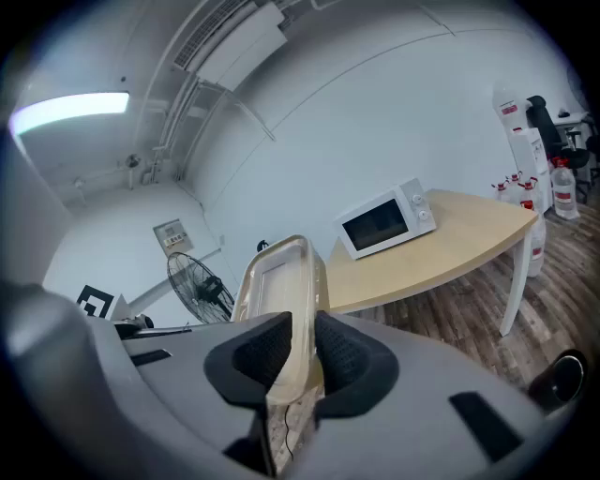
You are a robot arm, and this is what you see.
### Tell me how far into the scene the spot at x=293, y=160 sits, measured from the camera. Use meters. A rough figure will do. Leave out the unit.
1.53

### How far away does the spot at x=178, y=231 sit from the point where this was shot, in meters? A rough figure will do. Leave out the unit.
2.19

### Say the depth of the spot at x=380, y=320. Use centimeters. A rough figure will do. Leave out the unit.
115

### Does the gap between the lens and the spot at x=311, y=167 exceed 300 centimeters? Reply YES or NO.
NO

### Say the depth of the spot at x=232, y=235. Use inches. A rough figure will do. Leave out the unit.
94

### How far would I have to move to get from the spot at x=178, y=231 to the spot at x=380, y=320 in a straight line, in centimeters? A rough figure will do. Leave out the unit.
331

